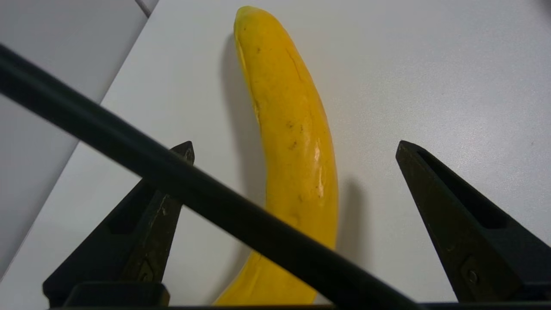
(1) At what distance from the camera does pixel (x=348, y=111) appear? (Unit: millimetres) Just the number.
Solution: 173
(2) Camera distance of the banana near (x=293, y=141)? (Unit: millimetres) Just the number.
Solution: 127
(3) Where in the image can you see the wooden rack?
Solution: no wooden rack in this image
